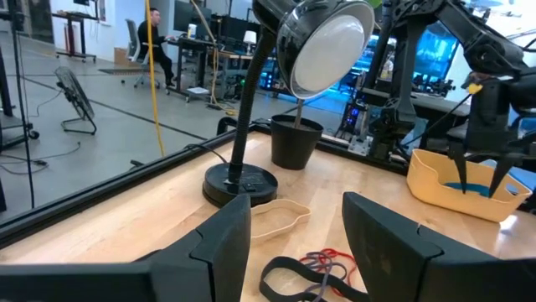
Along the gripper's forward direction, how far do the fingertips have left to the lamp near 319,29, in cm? 21 centimeters from the fingertips.
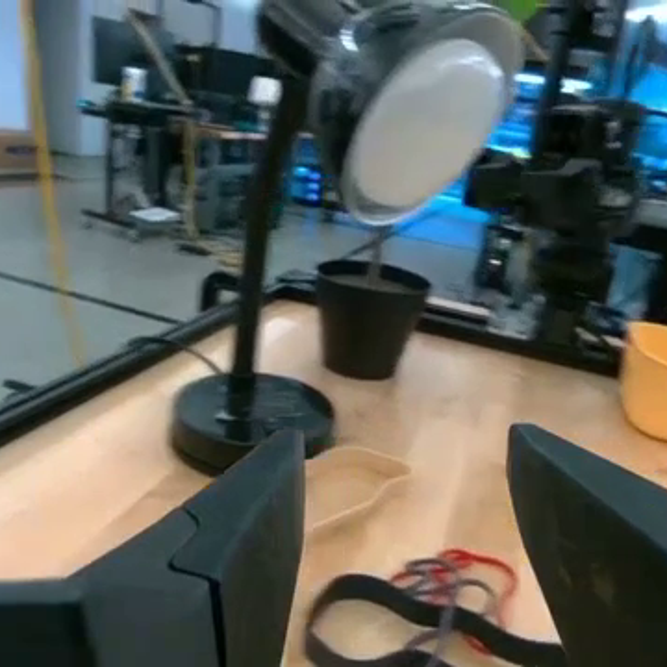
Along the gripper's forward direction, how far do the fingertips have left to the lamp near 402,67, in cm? 22 centimeters from the fingertips.
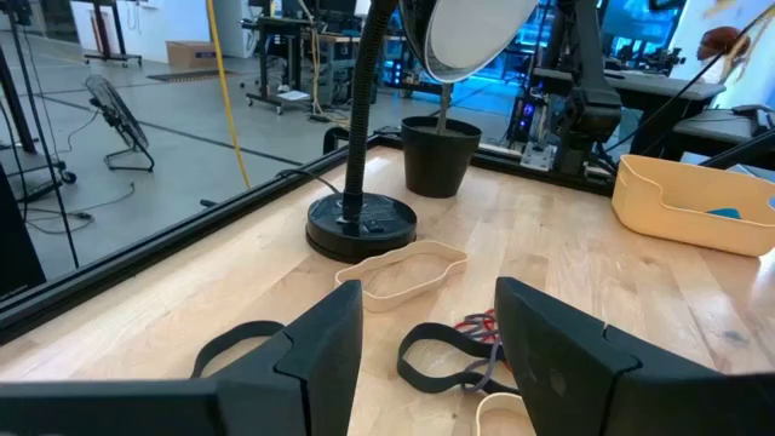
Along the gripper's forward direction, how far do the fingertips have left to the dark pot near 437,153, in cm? 44 centimeters from the fingertips.
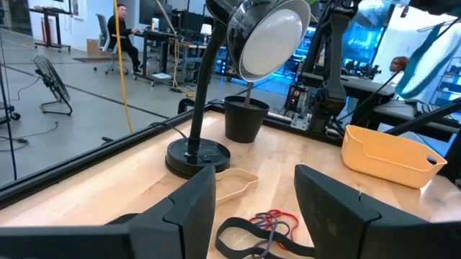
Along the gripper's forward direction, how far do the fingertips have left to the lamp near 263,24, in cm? 21 centimeters from the fingertips.
